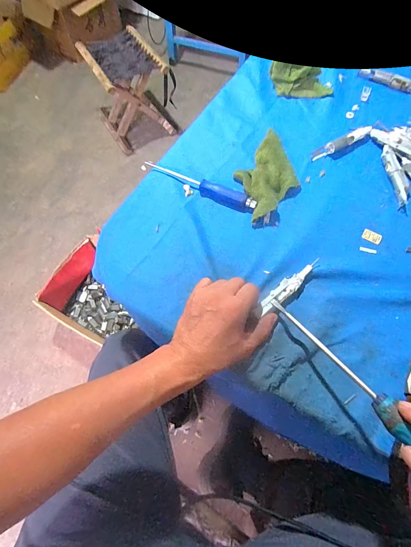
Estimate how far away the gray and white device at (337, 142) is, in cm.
48.7
